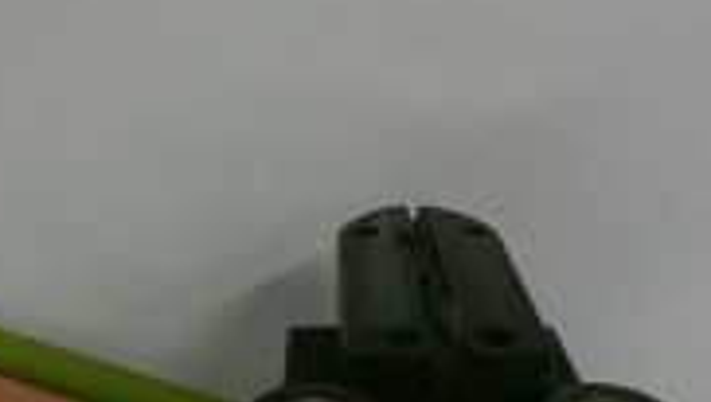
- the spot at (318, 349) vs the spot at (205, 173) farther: the spot at (205, 173)
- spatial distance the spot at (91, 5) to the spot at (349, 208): 6.0 cm
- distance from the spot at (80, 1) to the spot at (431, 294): 9.3 cm
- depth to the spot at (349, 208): 12.6 cm
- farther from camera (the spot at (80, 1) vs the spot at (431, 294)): the spot at (80, 1)
